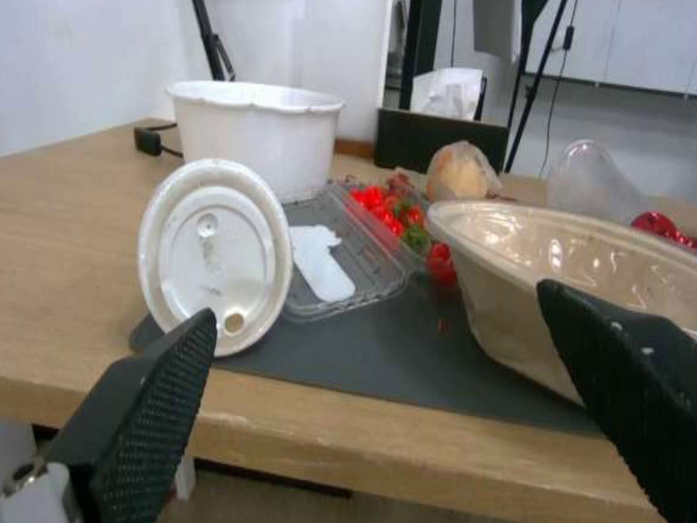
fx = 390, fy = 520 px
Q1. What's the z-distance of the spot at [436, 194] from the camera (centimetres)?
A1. About 50.4 centimetres.

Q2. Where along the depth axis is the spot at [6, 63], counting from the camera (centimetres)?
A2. Roughly 77.4 centimetres.

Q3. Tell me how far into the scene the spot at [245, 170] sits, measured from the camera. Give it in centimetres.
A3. Maybe 22.3 centimetres.

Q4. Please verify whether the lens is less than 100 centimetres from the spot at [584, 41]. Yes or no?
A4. No.

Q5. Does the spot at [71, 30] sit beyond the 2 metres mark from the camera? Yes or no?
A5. No.

